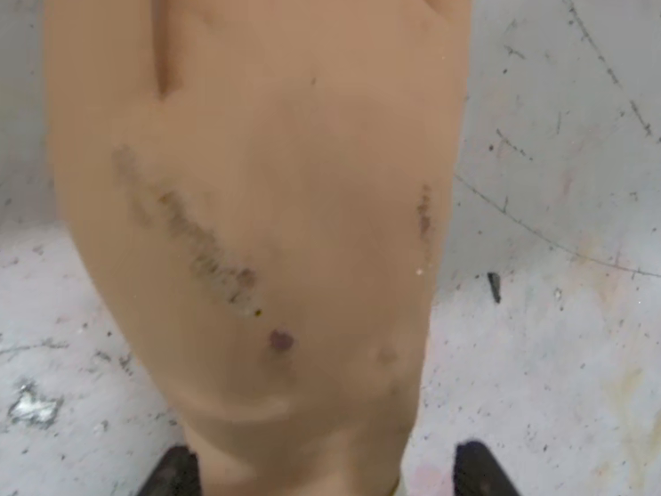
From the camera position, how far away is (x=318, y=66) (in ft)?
0.36

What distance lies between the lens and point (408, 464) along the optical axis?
21.8 centimetres

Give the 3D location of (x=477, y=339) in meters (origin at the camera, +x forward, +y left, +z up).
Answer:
(0.218, -0.051, -0.028)

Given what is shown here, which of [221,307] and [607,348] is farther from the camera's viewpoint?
[607,348]

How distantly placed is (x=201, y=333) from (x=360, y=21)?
6.2 centimetres

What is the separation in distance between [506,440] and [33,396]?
172mm

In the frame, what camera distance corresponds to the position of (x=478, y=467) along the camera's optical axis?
94 millimetres

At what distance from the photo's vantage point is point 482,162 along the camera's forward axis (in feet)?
0.64

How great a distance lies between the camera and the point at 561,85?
0.20 metres

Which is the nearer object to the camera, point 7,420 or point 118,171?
point 118,171

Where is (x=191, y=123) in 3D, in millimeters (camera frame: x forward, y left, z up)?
(99, 23, 20)

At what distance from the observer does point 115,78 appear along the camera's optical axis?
9.1 centimetres

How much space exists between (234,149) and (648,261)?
0.726 ft

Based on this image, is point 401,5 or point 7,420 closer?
point 401,5

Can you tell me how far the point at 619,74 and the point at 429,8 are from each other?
0.425ft

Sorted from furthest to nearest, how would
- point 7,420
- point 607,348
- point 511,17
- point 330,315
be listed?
point 607,348 > point 511,17 > point 7,420 > point 330,315

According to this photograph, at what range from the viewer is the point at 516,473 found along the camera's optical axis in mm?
253

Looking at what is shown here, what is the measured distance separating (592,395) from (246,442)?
0.643 feet

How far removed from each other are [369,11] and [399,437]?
0.08m

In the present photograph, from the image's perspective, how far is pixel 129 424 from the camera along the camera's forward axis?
0.521 ft

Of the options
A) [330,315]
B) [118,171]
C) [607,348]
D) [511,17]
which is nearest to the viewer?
[118,171]

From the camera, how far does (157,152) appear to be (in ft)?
0.31

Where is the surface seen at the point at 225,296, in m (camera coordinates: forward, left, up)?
(0.104, 0.018, -0.007)
